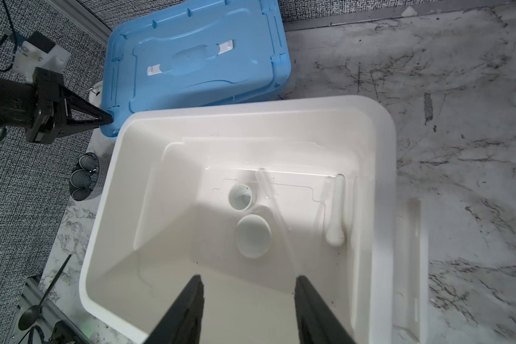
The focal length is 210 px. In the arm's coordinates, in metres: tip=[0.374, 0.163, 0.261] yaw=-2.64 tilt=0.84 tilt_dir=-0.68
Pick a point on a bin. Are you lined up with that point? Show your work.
Bin: pixel (250, 109)
Where the gripper would land if lowered vertically: (310, 251)
Gap right in the image ≈ -0.026 m
Gap up in the image ≈ 0.137 m
Image right, in the arm's axes = (cos(yaw), sin(yaw)) = (cos(-2.64), sin(-2.64)) = (-0.877, -0.481)
Image up, in the arm's axes = (-sin(yaw), cos(yaw)) = (0.481, -0.877)
Move = gap right × image right + gap up × image up = -0.026 × (-0.877, -0.481) + 0.137 × (0.481, -0.877) = (0.089, -0.108) m
New position = tip + move = (0.374, 0.163) + (0.089, -0.108) = (0.463, 0.055) m
Length of the move = √(0.089² + (-0.108)²) = 0.140 m
Lined up (within 0.02 m)? 0.140 ≥ 0.02, so no
